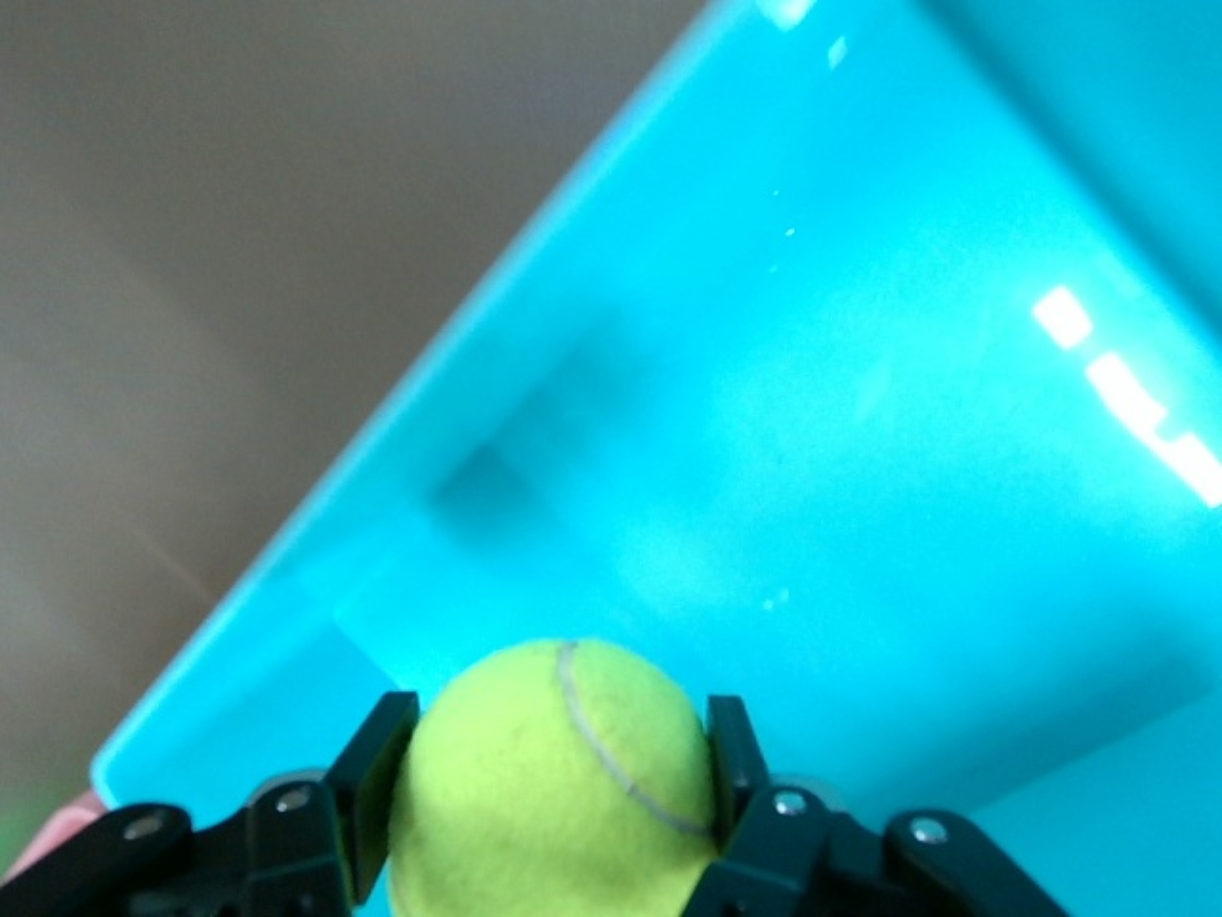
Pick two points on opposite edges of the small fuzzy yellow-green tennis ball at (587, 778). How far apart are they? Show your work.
Actual span ≈ 5.5 cm
Endpoints: (400, 778), (711, 778)
Span in the image = 711 - 400 = 311 px
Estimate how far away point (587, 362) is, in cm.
24.5
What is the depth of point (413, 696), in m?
0.154
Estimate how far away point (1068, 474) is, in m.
0.225
